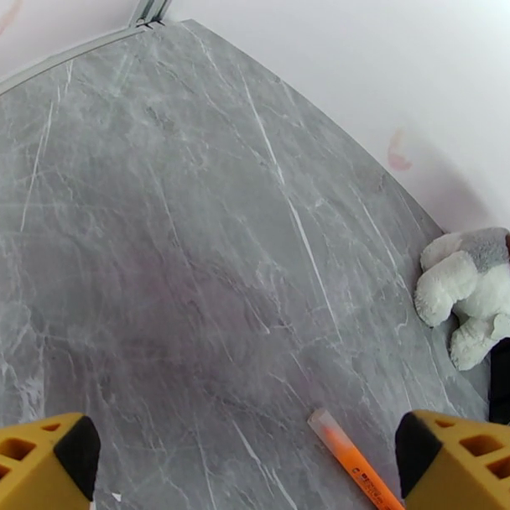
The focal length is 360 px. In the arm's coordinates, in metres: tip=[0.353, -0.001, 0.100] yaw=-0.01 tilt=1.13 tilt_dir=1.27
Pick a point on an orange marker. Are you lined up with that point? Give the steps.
Orange marker: pixel (320, 420)
Spot straight below the gripper: (156, 442)
Gap right in the picture ≈ 0.102 m
Gap up in the picture ≈ 0.017 m
Picture right, in the arm's axes = (cos(yaw), sin(yaw)) = (cos(-0.01), sin(-0.01)) = (1.000, -0.010)
Picture up, in the arm's axes = (-sin(yaw), cos(yaw)) = (0.010, 1.000)
Move = gap right × picture right + gap up × picture up = 0.102 × (1.000, -0.010) + 0.017 × (0.010, 1.000) = (0.102, 0.016) m
Target = tip + move = (0.353, -0.001) + (0.102, 0.016) = (0.455, 0.015) m
Length of the move = √(0.102² + 0.016²) = 0.103 m
Lined up (within 0.02 m)? 0.103 ≥ 0.02, so no
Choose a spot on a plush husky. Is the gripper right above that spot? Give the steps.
Plush husky: pixel (495, 277)
Spot straight below the gripper: (156, 442)
Gap right in the picture ≈ 0.290 m
Gap up in the picture ≈ 0.136 m
Picture right, in the arm's axes = (cos(yaw), sin(yaw)) = (cos(-0.01), sin(-0.01)) = (1.000, -0.010)
Picture up, in the arm's axes = (-sin(yaw), cos(yaw)) = (0.010, 1.000)
Move = gap right × picture right + gap up × picture up = 0.290 × (1.000, -0.010) + 0.136 × (0.010, 1.000) = (0.291, 0.133) m
Target = tip + move = (0.353, -0.001) + (0.291, 0.133) = (0.644, 0.132) m
Length of the move = √(0.291² + 0.133²) = 0.320 m
Lined up (within 0.02 m)? 0.320 ≥ 0.02, so no
